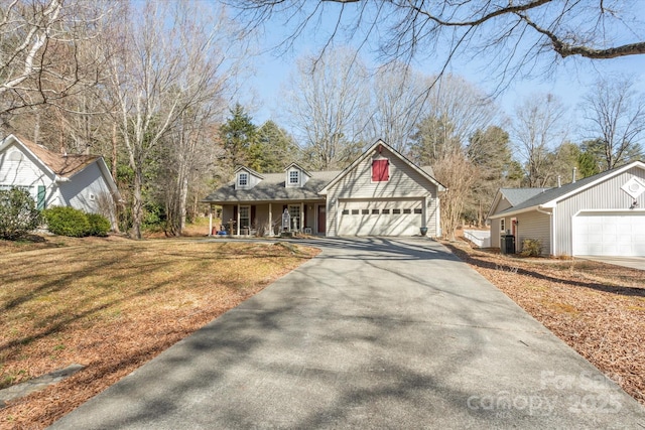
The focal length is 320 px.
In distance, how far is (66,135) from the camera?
23.0 metres

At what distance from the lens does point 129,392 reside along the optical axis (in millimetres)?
2615

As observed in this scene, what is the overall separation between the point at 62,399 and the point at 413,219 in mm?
17861

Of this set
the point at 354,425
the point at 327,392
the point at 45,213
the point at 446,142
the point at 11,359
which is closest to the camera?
the point at 354,425

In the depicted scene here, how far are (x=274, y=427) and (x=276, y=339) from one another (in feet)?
5.19

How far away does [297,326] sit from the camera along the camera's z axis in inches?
163

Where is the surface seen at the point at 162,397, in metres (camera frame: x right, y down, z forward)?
(-1.25, 1.42, 2.52)

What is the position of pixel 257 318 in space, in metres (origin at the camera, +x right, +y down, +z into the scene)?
(-0.90, 1.43, 4.45)

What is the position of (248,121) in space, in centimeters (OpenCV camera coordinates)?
(-869, -1100, 3791)

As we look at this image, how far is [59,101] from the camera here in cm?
1441

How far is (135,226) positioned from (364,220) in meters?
12.8

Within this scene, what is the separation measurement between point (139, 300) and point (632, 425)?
5868 millimetres

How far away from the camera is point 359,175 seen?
19438mm

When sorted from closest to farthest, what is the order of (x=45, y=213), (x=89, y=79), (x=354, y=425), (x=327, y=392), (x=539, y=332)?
1. (x=354, y=425)
2. (x=327, y=392)
3. (x=539, y=332)
4. (x=89, y=79)
5. (x=45, y=213)

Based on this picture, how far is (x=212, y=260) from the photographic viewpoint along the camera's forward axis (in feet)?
27.5

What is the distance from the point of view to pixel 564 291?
623 centimetres

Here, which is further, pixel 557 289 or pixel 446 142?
pixel 446 142

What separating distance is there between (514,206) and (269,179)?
16.3 meters

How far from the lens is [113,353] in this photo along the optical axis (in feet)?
11.3

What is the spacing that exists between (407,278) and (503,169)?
36302 millimetres

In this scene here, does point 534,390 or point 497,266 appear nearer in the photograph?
point 534,390

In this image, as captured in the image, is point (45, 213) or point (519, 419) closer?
point (519, 419)

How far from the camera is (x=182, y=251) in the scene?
32.0 feet
